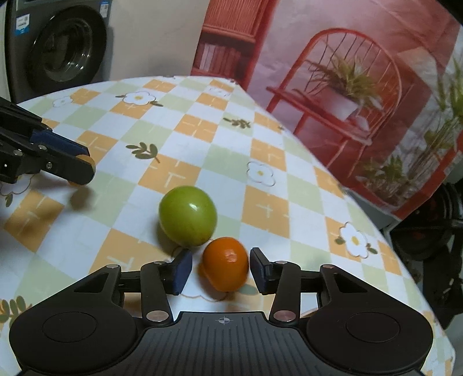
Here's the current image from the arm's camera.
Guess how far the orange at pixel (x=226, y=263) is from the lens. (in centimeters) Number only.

14.3

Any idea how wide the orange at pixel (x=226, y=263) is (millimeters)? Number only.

38

